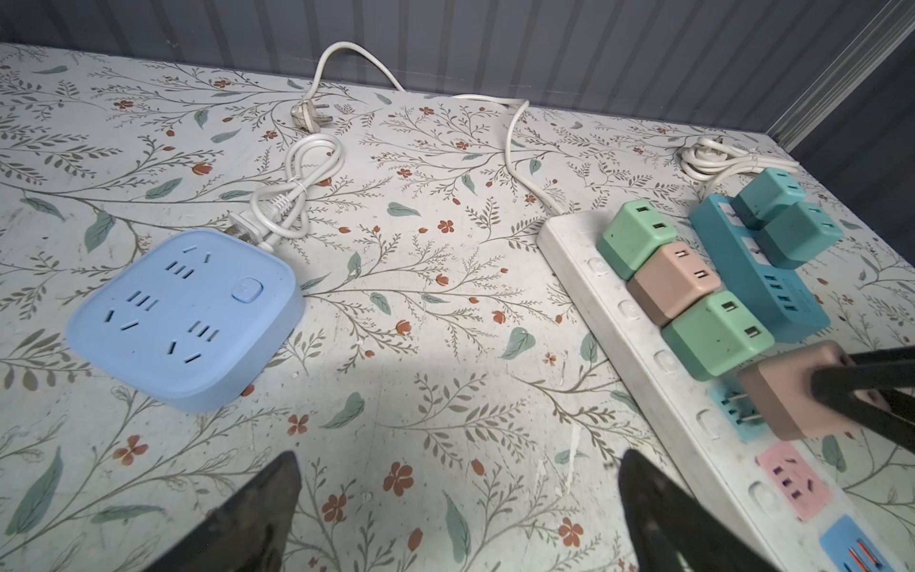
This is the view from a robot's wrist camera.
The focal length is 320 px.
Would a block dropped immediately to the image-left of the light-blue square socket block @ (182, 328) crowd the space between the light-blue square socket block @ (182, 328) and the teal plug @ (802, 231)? no
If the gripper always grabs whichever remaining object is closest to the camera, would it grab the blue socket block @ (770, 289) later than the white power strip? yes
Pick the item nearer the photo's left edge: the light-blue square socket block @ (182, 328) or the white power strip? the light-blue square socket block
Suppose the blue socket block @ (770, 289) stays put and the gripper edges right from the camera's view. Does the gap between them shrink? yes
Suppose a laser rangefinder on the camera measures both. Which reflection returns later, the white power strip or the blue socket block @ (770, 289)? the blue socket block
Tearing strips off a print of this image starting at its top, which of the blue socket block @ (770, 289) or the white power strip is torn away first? the blue socket block
